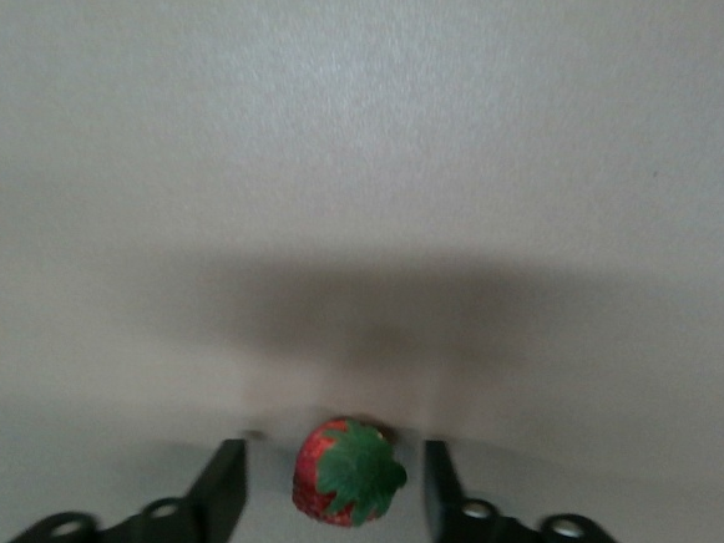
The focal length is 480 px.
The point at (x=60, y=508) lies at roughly 16.6 cm from the camera.
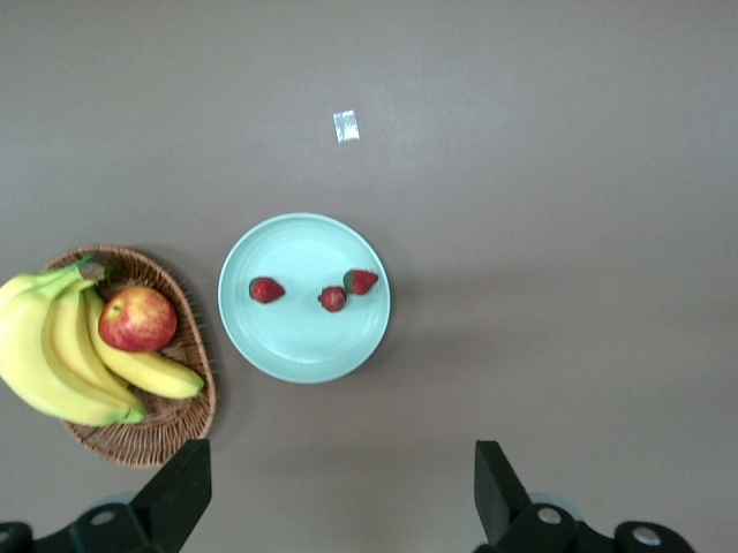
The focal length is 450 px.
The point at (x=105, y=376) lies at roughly 50.3 cm from the camera.
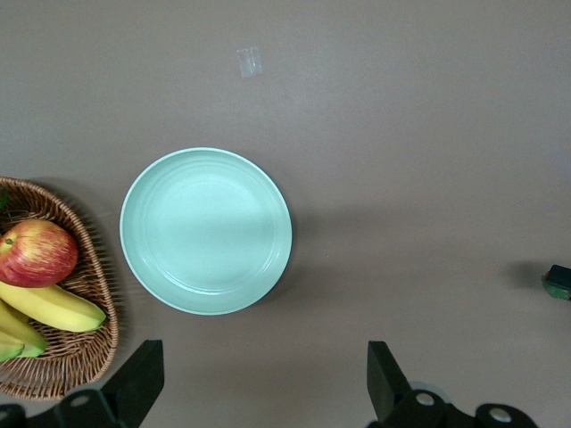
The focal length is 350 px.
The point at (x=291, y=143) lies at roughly 40.1 cm from the camera.
